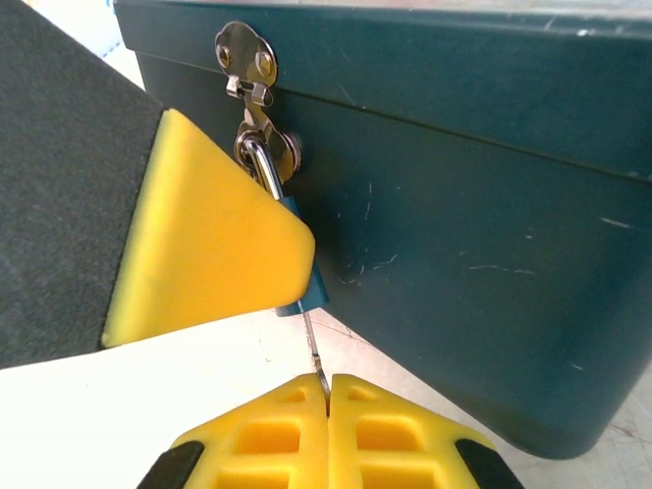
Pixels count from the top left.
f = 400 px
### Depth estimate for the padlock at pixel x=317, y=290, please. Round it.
9 cm

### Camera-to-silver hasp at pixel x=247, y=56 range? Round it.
8 cm

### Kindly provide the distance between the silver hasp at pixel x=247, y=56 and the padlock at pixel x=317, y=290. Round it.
5 cm

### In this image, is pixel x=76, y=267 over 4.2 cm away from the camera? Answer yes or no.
yes

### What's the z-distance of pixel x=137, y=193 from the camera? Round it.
6 cm

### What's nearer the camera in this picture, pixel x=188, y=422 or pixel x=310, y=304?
pixel x=310, y=304

